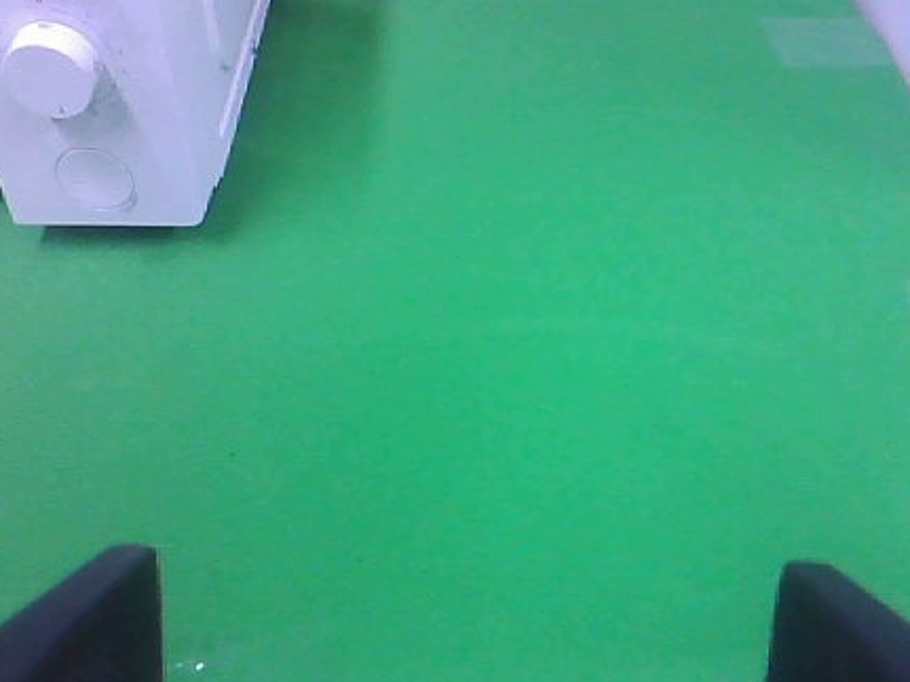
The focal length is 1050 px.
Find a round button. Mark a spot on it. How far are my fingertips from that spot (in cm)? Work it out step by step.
Where the fingertips would meet: at (480, 626), depth ≈ 12.0 cm
Round button: at (51, 64), depth ≈ 43.0 cm
Ahead = object depth - fingertip depth = 43.0 - 12.0 = 31.0 cm
Right of the fingertips ≈ -17.3 cm
Down from the fingertips ≈ -14.7 cm
Straight-line distance = sqrt(ahead^2 + right^2 + down^2) = sqrt(31.0^2 + (-17.3)^2 + (-14.7)^2) = 38.4 cm
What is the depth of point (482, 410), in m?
0.453
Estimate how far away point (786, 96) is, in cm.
61.4
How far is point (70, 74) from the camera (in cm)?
43.3
